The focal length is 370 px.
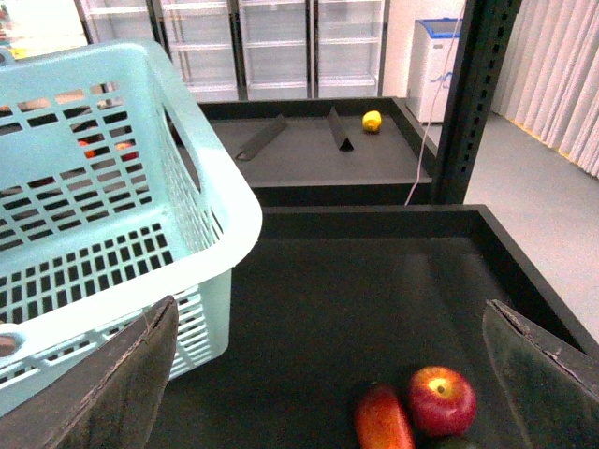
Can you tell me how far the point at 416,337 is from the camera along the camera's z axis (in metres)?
0.574

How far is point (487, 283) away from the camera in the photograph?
0.676 metres

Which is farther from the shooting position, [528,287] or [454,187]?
[454,187]

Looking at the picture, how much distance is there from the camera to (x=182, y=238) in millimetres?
432

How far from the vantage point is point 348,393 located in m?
0.489

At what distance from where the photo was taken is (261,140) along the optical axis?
1219mm

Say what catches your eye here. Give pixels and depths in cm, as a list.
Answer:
- elongated red-and-yellow fruit (383, 422): 42.6 cm
- black post (473, 94): 65.9 cm
- lemon (373, 121): 127.0 cm
- red apple (442, 401): 43.3 cm

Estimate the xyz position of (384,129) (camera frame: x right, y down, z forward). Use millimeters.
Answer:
(298, -352, 1315)

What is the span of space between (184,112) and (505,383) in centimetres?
24.9

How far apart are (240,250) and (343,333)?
434 mm

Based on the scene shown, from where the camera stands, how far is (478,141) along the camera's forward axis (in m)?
0.712

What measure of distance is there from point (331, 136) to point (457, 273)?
726mm

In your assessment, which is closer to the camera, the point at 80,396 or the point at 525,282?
the point at 80,396

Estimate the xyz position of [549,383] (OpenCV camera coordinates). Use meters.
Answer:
(0.052, 0.032, 0.076)

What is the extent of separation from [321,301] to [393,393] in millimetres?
214

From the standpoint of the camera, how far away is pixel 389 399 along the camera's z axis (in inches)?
17.66

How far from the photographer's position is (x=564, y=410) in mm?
73

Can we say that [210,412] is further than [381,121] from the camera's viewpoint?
No
